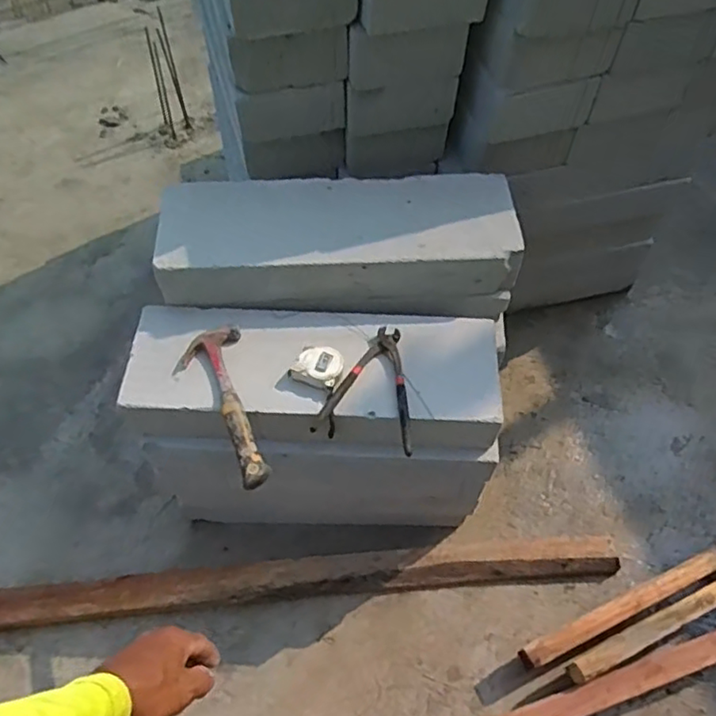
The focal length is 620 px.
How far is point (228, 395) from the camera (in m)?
0.947
